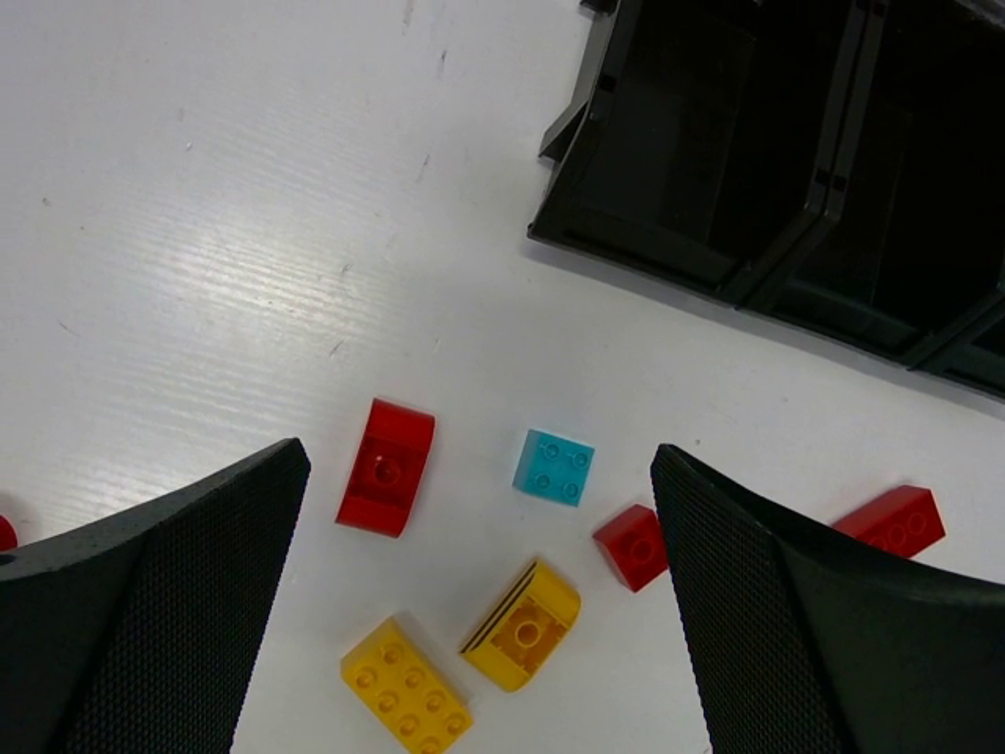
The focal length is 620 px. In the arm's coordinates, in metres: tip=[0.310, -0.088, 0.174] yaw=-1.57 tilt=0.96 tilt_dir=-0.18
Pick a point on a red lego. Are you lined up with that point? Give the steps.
Red lego: at (385, 478)
Spot straight below the gripper: (410, 434)
Offset right in the picture ~ -0.011 m
Offset up in the picture ~ -0.021 m
Picture right, in the arm's axes = (cos(yaw), sin(yaw)) = (cos(-1.57), sin(-1.57)) = (0.001, -1.000)
Picture up, in the arm's axes = (-sin(yaw), cos(yaw)) = (1.000, 0.001)
Move = offset right * picture right + offset up * picture up = -0.011 * (0.001, -1.000) + (-0.021) * (1.000, 0.001) = (-0.021, 0.011) m
Target = tip + move = (0.310, -0.088) + (-0.021, 0.011) = (0.289, -0.077) m
Distance to move = sqrt((-0.021)**2 + 0.011**2) = 0.024 m
Lined up (within 0.02 m)? 0.024 >= 0.02, so no
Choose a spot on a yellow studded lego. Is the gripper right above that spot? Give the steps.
Yellow studded lego: at (388, 674)
Spot straight below the gripper: (410, 434)
Offset right in the picture ~ -0.007 m
Offset up in the picture ~ -0.113 m
Picture right, in the arm's axes = (cos(yaw), sin(yaw)) = (cos(-1.57), sin(-1.57)) = (0.001, -1.000)
Picture up, in the arm's axes = (-sin(yaw), cos(yaw)) = (1.000, 0.001)
Move = offset right * picture right + offset up * picture up = -0.007 * (0.001, -1.000) + (-0.113) * (1.000, 0.001) = (-0.113, 0.007) m
Target = tip + move = (0.310, -0.088) + (-0.113, 0.007) = (0.197, -0.081) m
Distance to move = sqrt((-0.113)**2 + 0.007**2) = 0.113 m
Lined up (within 0.02 m)? 0.113 >= 0.02, so no
